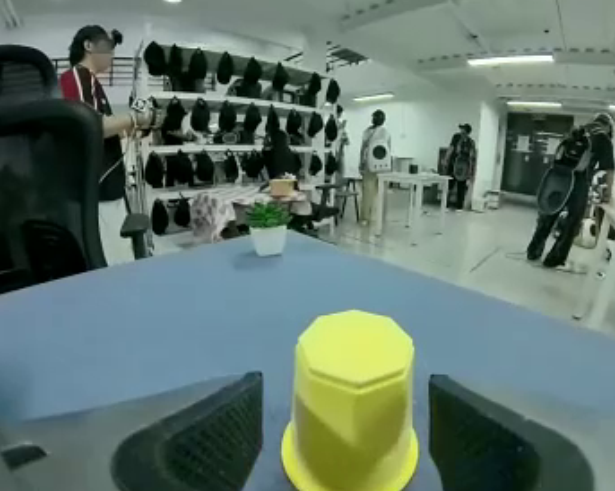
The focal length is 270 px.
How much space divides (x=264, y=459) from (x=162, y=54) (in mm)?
2507

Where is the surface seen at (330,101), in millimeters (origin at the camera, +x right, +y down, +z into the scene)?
(234, -1652, 2884)

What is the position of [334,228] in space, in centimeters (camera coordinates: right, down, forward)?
(34.5, -22.2, 348.5)

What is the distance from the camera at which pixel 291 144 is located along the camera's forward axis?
9.320 feet

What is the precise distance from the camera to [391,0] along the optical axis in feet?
8.263

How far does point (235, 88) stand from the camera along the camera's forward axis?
238.0 centimetres

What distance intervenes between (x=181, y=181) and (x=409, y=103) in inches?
184.43

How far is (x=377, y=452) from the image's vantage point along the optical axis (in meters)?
0.089

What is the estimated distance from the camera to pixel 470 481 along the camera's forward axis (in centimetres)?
5.4

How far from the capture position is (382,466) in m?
0.092

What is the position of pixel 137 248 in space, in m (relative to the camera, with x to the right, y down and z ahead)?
(-0.578, 0.008, 0.862)

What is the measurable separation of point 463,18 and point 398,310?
4.155 meters

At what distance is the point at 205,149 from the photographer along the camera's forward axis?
2.248 metres

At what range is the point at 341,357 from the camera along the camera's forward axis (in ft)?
0.315

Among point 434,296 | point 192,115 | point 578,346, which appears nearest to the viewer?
point 578,346

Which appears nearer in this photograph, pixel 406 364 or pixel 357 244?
pixel 406 364

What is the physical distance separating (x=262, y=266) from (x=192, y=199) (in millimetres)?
2020

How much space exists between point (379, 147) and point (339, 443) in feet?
11.047

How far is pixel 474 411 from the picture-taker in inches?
2.32

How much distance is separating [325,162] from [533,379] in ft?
10.190

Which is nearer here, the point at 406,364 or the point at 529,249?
the point at 406,364

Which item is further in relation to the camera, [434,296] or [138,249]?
[138,249]

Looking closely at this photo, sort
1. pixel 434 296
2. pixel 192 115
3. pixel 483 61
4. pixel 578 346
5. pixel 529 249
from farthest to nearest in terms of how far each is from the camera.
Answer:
pixel 483 61 > pixel 529 249 > pixel 192 115 > pixel 434 296 > pixel 578 346
